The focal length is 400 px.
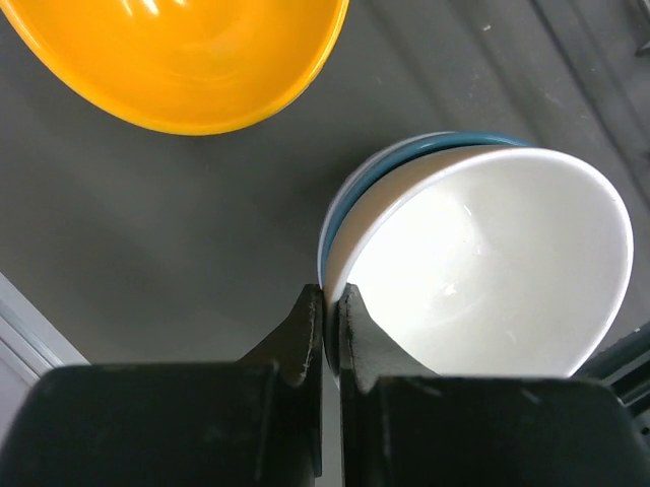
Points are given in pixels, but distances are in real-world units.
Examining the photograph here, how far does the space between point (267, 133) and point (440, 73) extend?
0.105 metres

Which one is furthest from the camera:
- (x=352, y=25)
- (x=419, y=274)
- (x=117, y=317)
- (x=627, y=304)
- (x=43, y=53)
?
(x=627, y=304)

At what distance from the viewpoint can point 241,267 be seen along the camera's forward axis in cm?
24.4

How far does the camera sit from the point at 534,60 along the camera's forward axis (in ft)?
0.750

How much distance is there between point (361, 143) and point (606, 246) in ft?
0.444

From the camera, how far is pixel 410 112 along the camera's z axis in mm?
230

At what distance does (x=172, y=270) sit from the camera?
24.2cm

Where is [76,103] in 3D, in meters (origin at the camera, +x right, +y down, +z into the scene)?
(-0.141, -0.078, 0.218)

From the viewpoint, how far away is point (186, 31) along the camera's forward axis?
0.509ft

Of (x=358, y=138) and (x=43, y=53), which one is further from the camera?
(x=358, y=138)

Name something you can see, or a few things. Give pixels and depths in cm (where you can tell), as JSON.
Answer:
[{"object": "white bowl", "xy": [488, 274], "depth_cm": 18.1}, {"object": "orange bowl", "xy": [183, 51], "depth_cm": 15.5}, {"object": "blue bowl", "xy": [427, 145]}]

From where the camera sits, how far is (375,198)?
0.130 metres

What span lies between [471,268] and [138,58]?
163mm

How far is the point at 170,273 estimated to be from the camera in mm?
242

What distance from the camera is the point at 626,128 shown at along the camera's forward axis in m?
0.240

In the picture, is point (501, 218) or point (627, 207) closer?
point (501, 218)

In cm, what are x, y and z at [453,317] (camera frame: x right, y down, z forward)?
(5.8, 3.4, 18.5)

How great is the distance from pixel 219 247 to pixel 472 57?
0.185 meters
